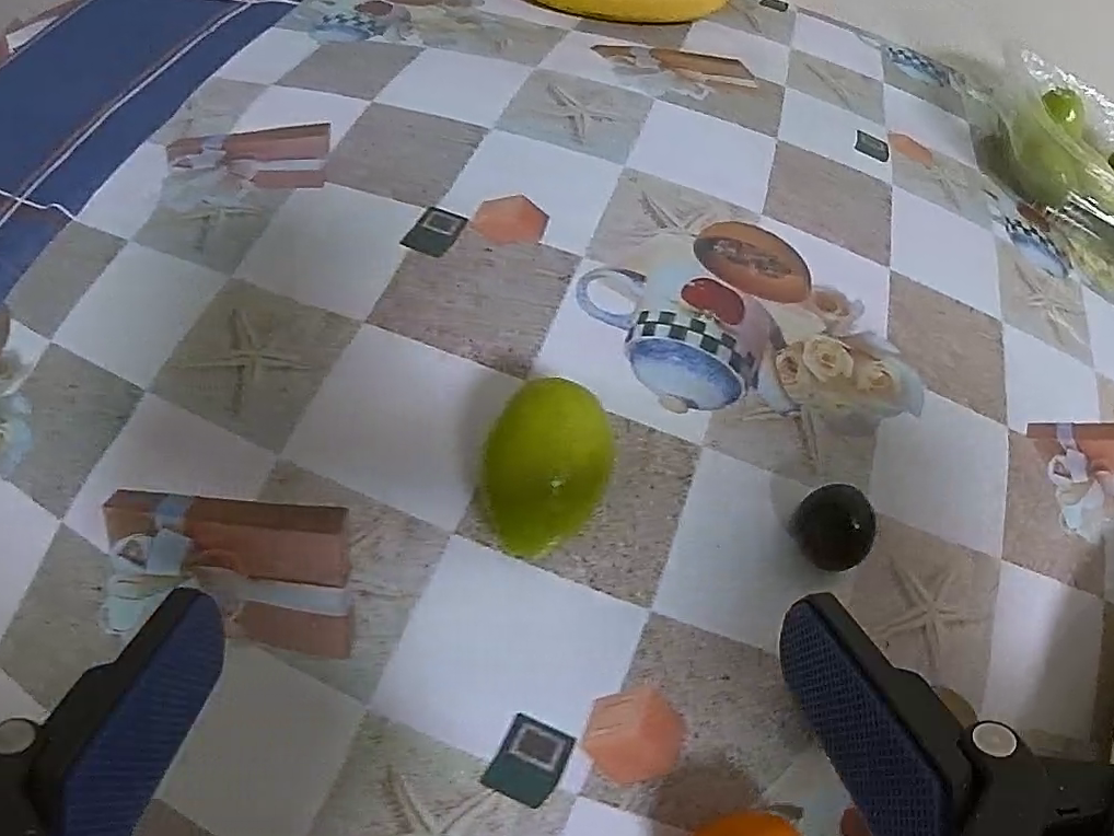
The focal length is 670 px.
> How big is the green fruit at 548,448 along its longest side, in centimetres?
Roughly 5.3 centimeters.
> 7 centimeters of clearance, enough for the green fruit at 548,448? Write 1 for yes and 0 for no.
1
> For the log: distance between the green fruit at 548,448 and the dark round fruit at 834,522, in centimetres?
Around 9.5 centimeters, point to point.
